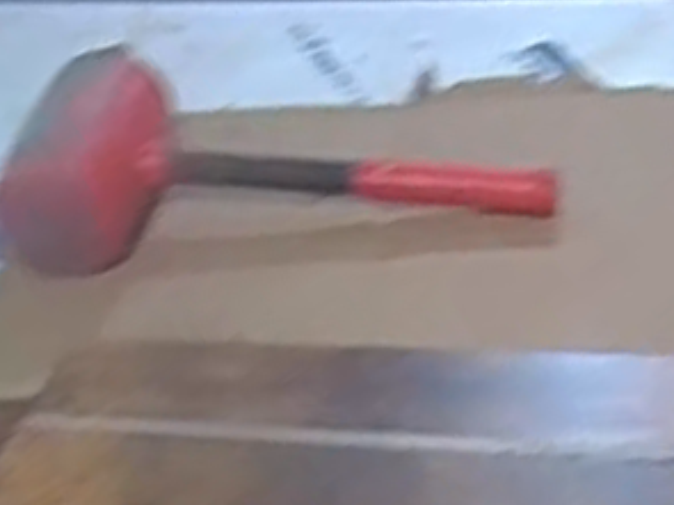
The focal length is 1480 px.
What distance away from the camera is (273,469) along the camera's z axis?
644 mm

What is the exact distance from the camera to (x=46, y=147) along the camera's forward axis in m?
0.802

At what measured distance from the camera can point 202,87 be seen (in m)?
1.003

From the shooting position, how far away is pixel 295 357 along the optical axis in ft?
2.343

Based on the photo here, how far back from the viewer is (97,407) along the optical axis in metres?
0.706

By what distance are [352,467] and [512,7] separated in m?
0.485

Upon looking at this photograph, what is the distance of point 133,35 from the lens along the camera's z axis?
1072mm

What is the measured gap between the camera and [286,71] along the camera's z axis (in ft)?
3.327

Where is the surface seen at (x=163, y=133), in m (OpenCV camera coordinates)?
(-0.101, -0.069, 0.868)

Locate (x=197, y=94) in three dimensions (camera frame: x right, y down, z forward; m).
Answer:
(-0.093, -0.105, 0.997)

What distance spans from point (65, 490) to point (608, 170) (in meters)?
0.366

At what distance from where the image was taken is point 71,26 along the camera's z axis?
3.523 feet

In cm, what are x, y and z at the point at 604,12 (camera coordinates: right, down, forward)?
(18.2, -16.3, 100.8)

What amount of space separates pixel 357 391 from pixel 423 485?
0.074 metres

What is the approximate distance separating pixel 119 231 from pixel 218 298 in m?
0.076

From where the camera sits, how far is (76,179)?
795 mm
